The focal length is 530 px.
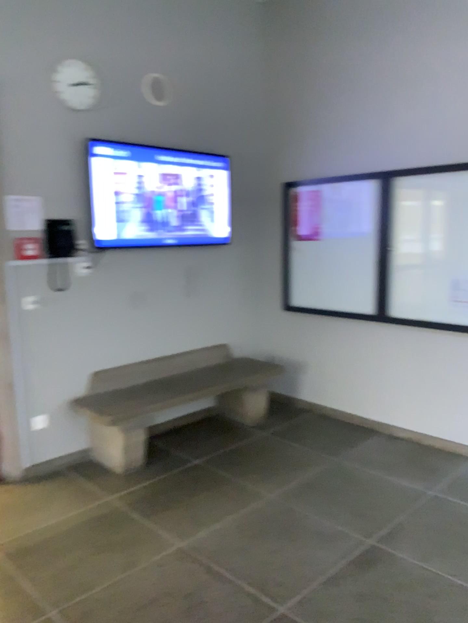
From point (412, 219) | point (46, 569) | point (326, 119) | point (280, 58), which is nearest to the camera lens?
point (46, 569)

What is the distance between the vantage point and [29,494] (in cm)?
317

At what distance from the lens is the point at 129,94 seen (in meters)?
3.71

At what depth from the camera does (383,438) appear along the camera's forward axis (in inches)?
156

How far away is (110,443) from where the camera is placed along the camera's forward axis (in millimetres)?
3445

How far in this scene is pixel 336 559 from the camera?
2506mm

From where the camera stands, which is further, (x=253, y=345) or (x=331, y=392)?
(x=253, y=345)

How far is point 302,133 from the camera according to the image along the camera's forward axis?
14.6 feet

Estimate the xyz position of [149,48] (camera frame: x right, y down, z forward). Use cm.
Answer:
(-61, -185, 379)

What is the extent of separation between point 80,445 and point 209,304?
1.52 metres

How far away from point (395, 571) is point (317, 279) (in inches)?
99.6

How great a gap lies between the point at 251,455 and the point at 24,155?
8.11 ft

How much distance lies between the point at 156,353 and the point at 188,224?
3.41ft

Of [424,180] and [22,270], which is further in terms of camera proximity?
[424,180]

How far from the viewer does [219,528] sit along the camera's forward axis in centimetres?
278

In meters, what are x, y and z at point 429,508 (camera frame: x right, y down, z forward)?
(1.10, 1.14, 2.94)

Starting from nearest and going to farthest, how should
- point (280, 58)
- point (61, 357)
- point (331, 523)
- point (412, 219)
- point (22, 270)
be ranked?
point (331, 523), point (22, 270), point (61, 357), point (412, 219), point (280, 58)

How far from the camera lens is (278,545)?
2625 mm

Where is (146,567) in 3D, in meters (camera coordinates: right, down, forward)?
(-0.41, 1.24, 2.47)

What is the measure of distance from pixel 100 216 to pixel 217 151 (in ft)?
4.12

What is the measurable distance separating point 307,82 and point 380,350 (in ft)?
7.45

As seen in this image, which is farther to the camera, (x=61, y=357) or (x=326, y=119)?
(x=326, y=119)

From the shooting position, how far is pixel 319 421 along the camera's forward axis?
434cm
